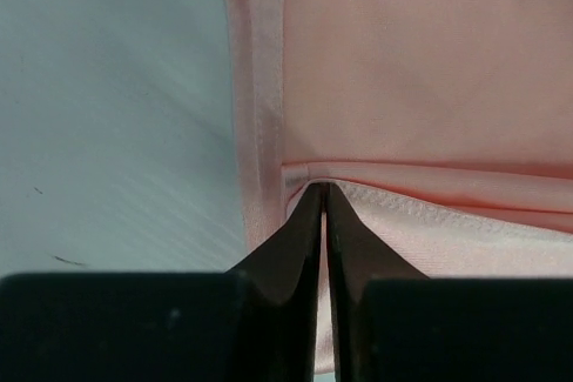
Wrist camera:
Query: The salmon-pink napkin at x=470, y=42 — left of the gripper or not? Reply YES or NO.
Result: NO.
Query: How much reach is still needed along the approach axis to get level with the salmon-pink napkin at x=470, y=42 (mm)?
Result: 28
